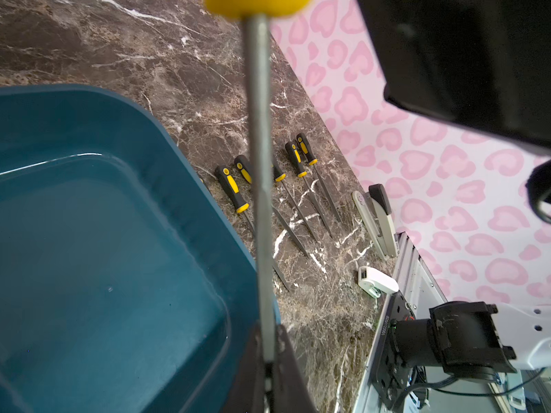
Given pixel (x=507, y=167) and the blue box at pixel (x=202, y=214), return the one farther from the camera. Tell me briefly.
Pixel (x=507, y=167) lies farther out.

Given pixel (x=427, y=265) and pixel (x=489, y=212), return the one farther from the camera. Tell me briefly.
Pixel (x=427, y=265) lies farther out.

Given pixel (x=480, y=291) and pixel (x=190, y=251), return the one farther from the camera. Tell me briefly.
Pixel (x=480, y=291) lies farther out.

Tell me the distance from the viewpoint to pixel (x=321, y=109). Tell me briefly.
Maybe 66.5 cm.

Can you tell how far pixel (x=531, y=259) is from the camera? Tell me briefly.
Maybe 53.4 cm.

